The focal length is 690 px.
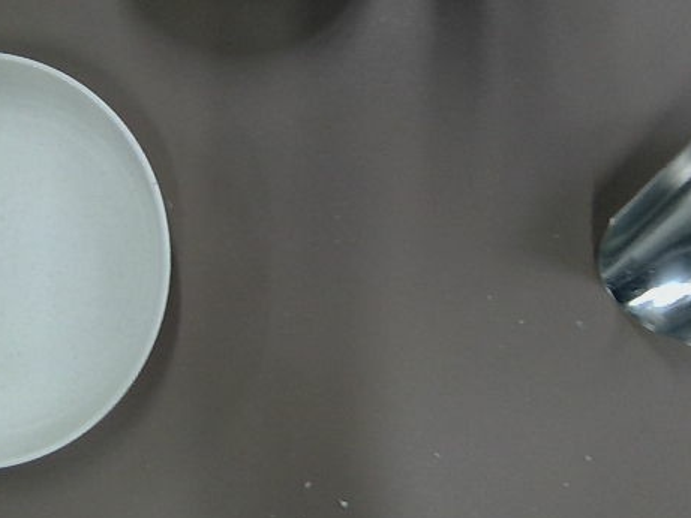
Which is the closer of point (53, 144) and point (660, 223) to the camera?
point (660, 223)

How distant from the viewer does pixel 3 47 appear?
13.91 inches

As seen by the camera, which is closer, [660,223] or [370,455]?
[660,223]

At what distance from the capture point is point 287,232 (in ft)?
1.127

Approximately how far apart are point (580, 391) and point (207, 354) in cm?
18.1

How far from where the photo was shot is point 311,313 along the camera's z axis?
1.124ft

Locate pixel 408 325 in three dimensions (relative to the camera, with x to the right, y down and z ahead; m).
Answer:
(0.030, 0.032, 0.340)

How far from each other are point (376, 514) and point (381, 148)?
0.581ft

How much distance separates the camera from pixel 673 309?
0.321 m

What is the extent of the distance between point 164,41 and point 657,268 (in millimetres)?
262

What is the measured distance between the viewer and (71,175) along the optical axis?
1.138ft

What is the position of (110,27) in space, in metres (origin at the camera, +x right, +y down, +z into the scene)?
(-0.122, -0.120, 0.349)

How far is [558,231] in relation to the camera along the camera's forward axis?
33.6 centimetres

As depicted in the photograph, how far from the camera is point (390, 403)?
0.340m

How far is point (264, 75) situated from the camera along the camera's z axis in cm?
34.4

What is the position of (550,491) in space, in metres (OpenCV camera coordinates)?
(0.097, 0.110, 0.336)

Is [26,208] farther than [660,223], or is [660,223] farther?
[26,208]

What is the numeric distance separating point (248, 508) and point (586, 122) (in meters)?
0.250

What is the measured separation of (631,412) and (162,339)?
0.229m

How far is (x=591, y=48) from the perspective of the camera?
0.335 meters

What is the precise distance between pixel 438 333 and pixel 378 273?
41 mm
